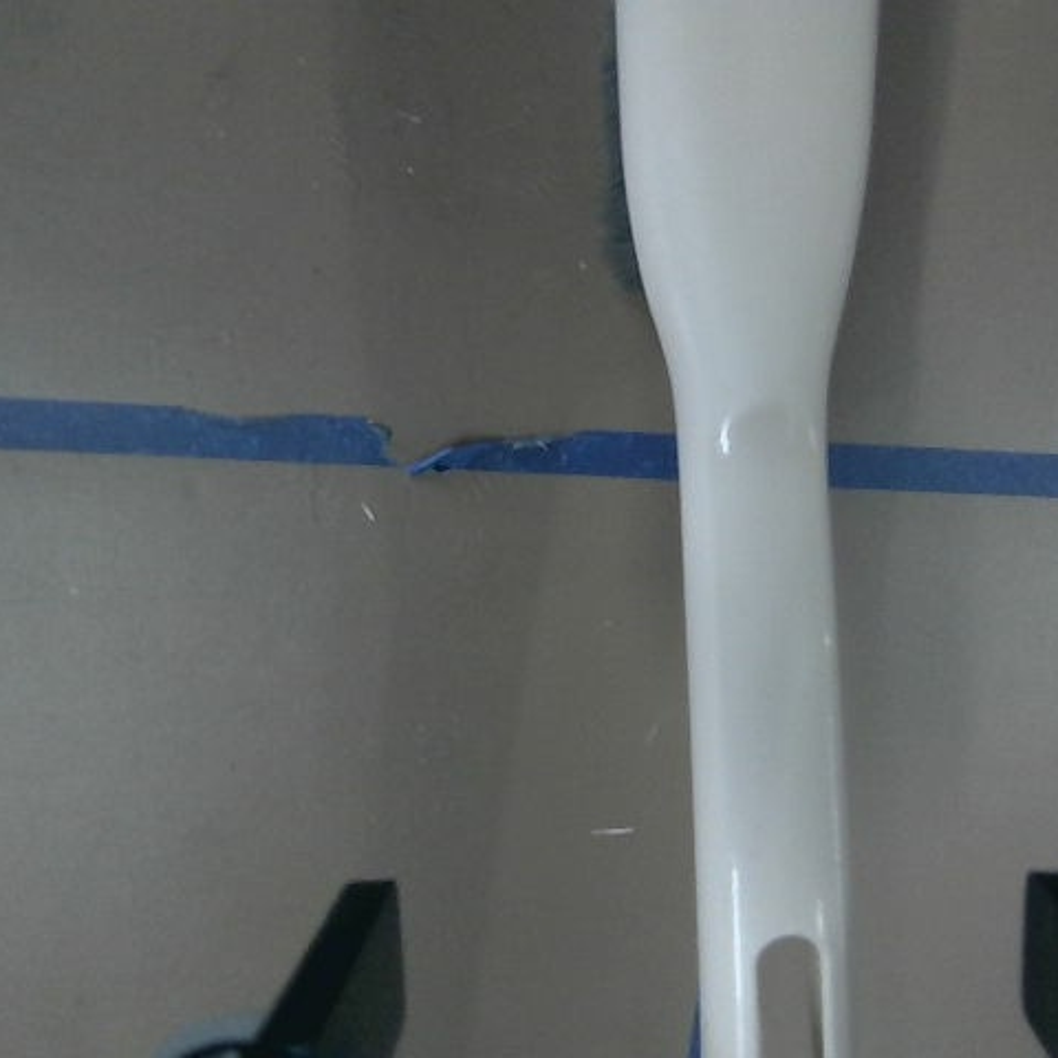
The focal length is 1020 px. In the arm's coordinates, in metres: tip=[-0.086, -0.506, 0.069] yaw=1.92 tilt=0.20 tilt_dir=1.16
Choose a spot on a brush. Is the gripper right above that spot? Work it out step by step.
Brush: pixel (746, 93)
Where the gripper would land: (707, 905)
Gap right in the picture ≈ 0.007 m
Gap up in the picture ≈ 0.121 m
Picture right, in the arm's axes = (cos(yaw), sin(yaw)) = (cos(1.92), sin(1.92)) = (-0.342, 0.940)
Picture up, in the arm's axes = (-sin(yaw), cos(yaw)) = (-0.940, -0.342)
Move = gap right × picture right + gap up × picture up = 0.007 × (-0.342, 0.940) + 0.121 × (-0.940, -0.342) = (-0.116, -0.035) m
Goal = tip + move = (-0.086, -0.506) + (-0.116, -0.035) = (-0.202, -0.541) m
Distance to move = √((-0.116)² + (-0.035)²) = 0.121 m
Lined up (within 0.02 m)? 0.121 ≥ 0.02, so no
